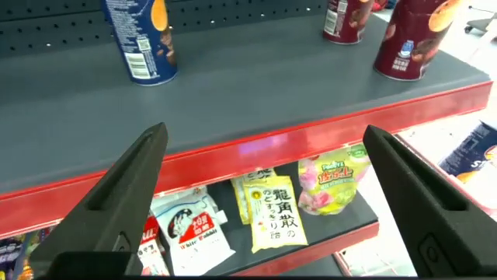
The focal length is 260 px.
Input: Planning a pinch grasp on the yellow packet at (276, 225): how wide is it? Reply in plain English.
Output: The physical width of the yellow packet at (276, 225) comes out to 11.8 cm.
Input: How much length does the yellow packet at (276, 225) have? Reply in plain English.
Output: The estimate for the length of the yellow packet at (276, 225) is 18.3 cm.
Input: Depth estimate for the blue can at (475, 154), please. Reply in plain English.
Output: The camera's distance to the blue can at (475, 154) comes out to 48.7 cm.
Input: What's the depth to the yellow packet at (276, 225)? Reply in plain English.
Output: The camera is separated from the yellow packet at (276, 225) by 61.1 cm.
